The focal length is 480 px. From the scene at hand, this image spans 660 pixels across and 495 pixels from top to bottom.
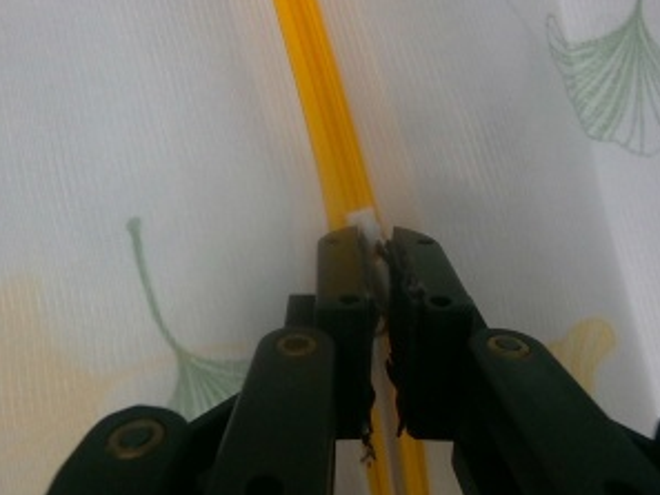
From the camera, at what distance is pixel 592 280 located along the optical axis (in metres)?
0.127

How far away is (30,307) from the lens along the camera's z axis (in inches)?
3.73

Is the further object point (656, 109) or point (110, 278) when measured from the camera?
point (656, 109)

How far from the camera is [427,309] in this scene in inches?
2.87

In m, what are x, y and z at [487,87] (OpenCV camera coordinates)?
(0.041, -0.042, 0.126)

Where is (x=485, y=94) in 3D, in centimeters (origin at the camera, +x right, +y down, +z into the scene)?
(4.1, -4.0, 12.6)

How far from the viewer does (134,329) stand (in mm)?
97

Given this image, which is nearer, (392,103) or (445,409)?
(445,409)

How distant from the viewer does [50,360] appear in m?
0.095

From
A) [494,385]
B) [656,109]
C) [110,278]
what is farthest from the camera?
[656,109]

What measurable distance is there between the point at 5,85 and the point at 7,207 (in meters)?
0.035

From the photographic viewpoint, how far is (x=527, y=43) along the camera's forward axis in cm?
12.6

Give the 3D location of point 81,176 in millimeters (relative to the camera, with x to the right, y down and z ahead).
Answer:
(-50, -14, 96)

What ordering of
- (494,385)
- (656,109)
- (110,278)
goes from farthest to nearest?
(656,109), (110,278), (494,385)

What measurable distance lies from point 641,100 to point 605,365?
0.236ft

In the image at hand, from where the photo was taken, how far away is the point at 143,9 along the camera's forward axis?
0.112 meters

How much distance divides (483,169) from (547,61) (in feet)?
0.122

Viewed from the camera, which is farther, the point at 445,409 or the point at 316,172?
the point at 316,172

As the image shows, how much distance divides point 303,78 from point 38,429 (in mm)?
88

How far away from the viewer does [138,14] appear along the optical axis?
0.112 m

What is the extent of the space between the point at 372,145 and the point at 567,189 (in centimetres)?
5.7

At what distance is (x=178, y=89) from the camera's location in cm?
9.7

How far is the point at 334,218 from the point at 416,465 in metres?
0.053
